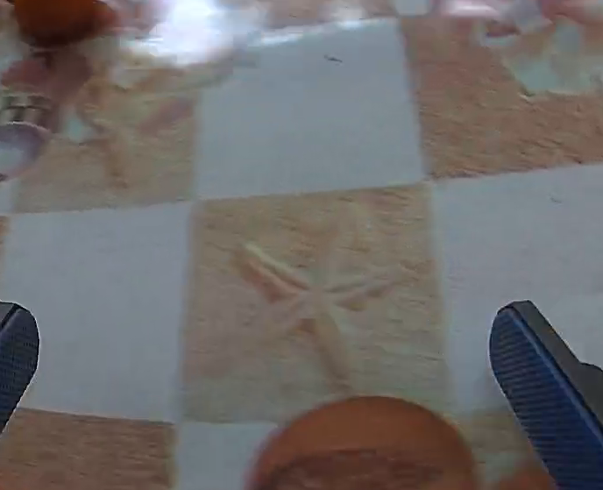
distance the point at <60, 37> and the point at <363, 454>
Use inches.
7.4 in
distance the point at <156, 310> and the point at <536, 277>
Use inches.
4.0 in
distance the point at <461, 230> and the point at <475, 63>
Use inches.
2.3 in
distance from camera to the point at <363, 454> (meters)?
0.121 m
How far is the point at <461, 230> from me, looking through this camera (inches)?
5.5 in
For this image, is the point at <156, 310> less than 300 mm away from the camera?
Yep
